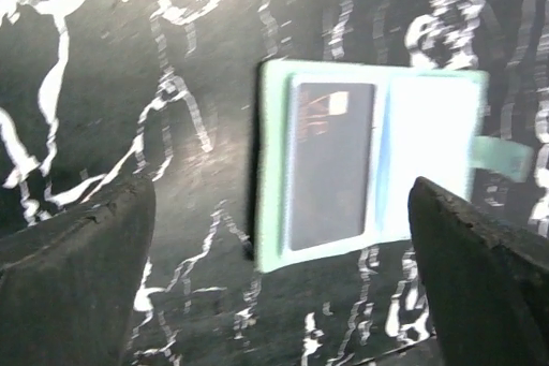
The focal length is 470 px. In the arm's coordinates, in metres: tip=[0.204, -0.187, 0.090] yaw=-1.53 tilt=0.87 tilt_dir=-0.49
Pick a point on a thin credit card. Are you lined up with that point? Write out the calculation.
Thin credit card: at (331, 105)
Going straight down, the gripper lands at: (197, 148)
Error right in the picture ≈ 0.067 m
Error up in the picture ≈ 0.016 m
Picture right, in the arm's axes = (cos(yaw), sin(yaw)) = (cos(-1.53), sin(-1.53)) = (0.041, -0.999)
Picture up, in the arm's axes = (-sin(yaw), cos(yaw)) = (0.999, 0.041)
Move = error right · picture right + error up · picture up = 0.067 · (0.041, -0.999) + 0.016 · (0.999, 0.041) = (0.019, -0.066) m
New position = tip + move = (0.204, -0.187) + (0.019, -0.066) = (0.223, -0.253) m
Length of the move = √(0.019² + (-0.066)²) = 0.069 m
Lined up (within 0.02 m)? 0.069 ≥ 0.02, so no
